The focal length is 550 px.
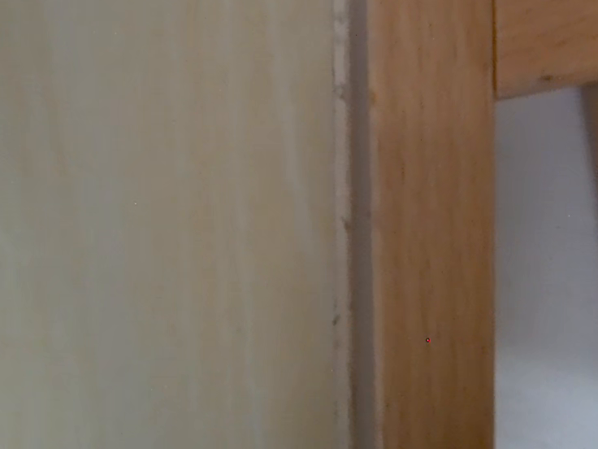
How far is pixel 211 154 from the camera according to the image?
10.3 cm

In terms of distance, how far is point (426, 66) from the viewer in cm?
7.5

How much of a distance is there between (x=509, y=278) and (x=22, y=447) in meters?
0.09

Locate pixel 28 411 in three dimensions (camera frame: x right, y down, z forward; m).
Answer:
(-0.044, 0.030, 0.109)

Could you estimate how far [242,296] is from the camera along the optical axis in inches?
4.09

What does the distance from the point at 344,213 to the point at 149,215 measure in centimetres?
3.3

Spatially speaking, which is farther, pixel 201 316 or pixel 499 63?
pixel 201 316

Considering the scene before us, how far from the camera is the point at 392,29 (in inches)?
3.00

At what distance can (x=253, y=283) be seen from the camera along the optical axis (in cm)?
10.4

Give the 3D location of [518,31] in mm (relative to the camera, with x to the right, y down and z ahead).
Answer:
(34, -28, 79)

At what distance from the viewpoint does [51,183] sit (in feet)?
0.35

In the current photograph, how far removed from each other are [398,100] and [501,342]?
0.05m

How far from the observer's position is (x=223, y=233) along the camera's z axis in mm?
103

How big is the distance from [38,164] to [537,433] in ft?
0.33

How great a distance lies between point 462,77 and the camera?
0.07 metres

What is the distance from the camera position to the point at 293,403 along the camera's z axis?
104 millimetres

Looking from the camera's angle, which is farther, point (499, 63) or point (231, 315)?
point (231, 315)

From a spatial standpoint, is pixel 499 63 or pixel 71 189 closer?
pixel 499 63

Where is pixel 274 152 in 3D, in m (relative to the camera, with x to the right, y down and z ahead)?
(-0.003, -0.012, 0.101)
